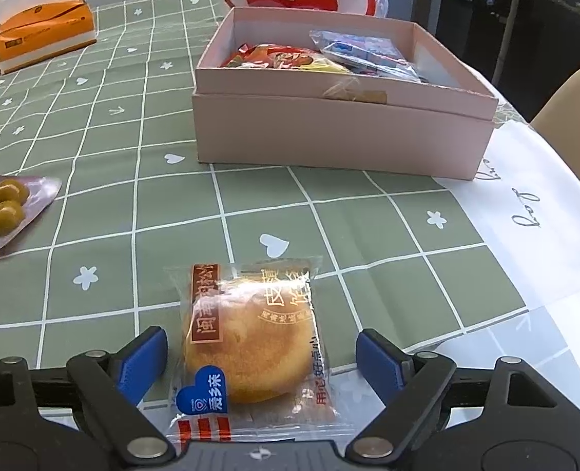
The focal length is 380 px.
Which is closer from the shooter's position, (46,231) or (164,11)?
(46,231)

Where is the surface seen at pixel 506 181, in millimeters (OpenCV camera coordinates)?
(172, -43, 266)

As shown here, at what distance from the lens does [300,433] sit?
4.72 inches

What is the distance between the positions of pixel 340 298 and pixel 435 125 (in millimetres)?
136

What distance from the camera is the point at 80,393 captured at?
69 mm

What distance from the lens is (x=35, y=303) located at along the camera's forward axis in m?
0.166

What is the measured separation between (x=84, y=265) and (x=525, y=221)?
0.283m

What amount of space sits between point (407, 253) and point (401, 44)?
0.281 metres

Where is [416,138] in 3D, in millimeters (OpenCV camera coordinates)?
(85, -64, 241)

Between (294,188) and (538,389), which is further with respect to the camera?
(294,188)

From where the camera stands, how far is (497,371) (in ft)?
0.258

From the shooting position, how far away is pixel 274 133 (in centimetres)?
24.0

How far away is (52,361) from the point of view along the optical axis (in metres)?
0.146

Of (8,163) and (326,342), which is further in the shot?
(8,163)

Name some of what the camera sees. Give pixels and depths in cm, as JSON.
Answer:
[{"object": "orange tissue box", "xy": [45, 32], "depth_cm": 41.8}, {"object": "packet", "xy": [7, 206], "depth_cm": 19.2}, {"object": "open pink box", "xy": [338, 129], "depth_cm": 23.8}, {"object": "white paper sheet", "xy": [564, 227], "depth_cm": 23.5}, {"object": "wrapped round pastry", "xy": [251, 350], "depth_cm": 12.8}]

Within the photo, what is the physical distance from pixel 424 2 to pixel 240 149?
3.275m

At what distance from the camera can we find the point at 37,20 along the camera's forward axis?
412mm

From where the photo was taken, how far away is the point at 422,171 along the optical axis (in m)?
0.258
